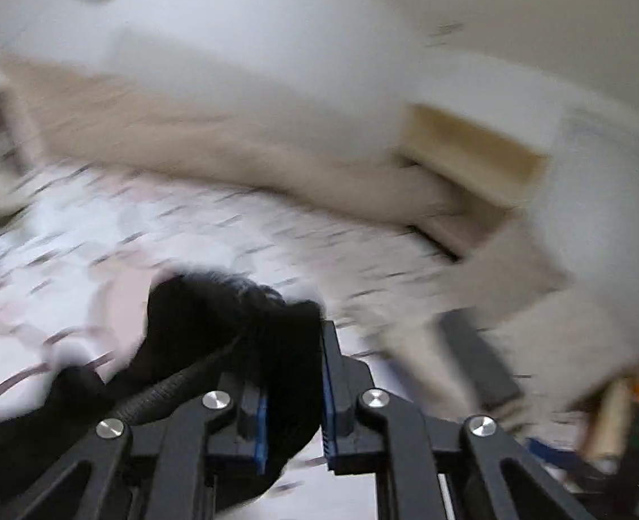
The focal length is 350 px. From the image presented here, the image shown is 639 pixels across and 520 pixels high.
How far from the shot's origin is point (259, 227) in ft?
3.094

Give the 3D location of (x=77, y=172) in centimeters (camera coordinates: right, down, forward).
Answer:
(-61.9, -22.0, 71.2)

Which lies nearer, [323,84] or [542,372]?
[542,372]

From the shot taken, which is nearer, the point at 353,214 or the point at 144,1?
the point at 144,1

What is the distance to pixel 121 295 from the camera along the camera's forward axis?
18.59 inches

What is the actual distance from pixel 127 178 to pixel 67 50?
1.868 feet

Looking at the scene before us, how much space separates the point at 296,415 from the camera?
9.9 centimetres

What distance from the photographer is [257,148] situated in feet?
3.505

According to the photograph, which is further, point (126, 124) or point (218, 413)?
point (126, 124)

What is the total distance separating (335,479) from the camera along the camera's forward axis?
0.364 meters

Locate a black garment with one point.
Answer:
(205, 342)

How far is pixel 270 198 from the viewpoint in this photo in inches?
47.81

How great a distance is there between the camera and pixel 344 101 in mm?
1459

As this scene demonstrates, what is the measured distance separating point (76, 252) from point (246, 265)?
357 millimetres

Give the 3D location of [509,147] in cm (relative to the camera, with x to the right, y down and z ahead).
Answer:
(94.6, -53.0, 145.8)

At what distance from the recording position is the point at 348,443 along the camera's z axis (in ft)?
0.230

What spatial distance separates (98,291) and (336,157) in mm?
1344

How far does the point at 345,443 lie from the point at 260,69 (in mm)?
1382
